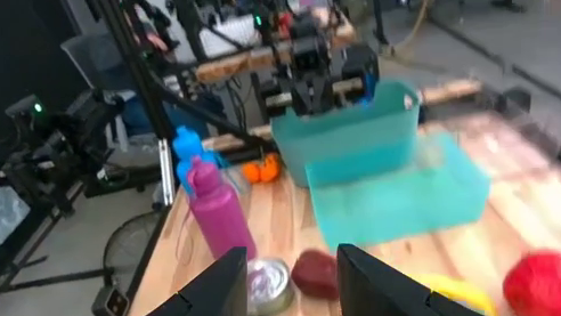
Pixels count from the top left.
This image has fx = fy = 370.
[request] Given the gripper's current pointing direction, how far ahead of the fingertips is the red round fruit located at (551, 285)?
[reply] Around 21.6 centimetres forward.
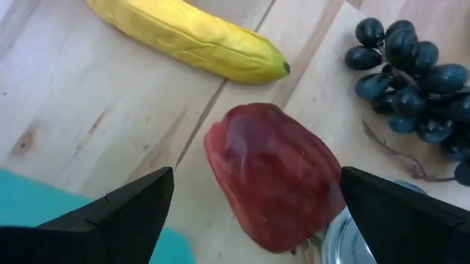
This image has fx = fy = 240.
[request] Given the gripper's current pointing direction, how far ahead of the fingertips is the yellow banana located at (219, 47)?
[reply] Around 4.2 centimetres forward.
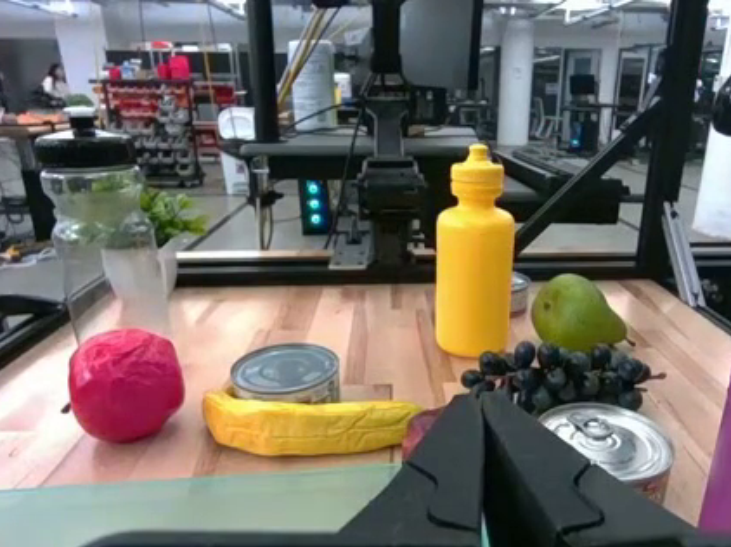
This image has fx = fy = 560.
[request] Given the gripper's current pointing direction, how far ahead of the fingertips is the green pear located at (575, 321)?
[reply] Around 39.6 centimetres forward.
